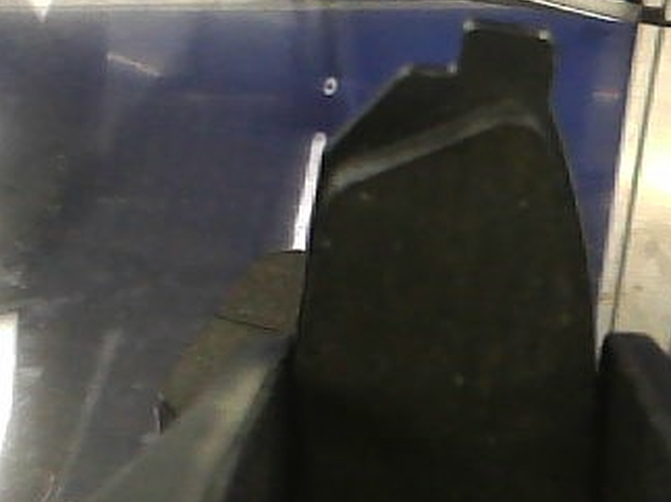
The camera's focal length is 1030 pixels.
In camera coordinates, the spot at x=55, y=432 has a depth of 16.9 inches.
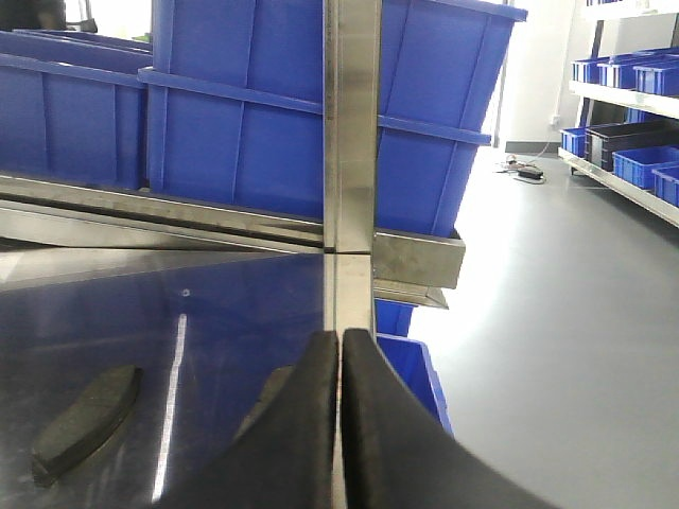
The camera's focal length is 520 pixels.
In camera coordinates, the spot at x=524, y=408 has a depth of 71.2 inches.
